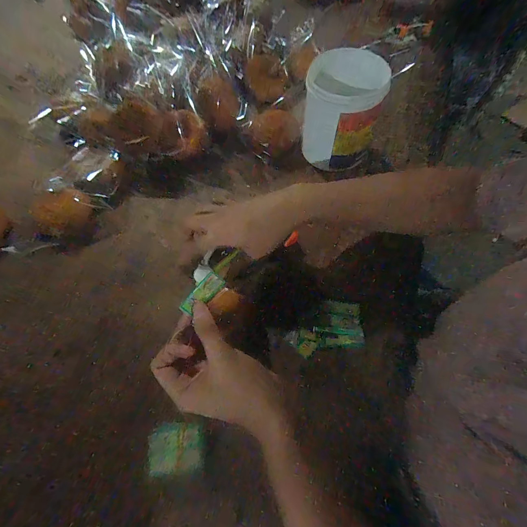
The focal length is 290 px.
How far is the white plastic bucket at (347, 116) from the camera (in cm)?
42.0
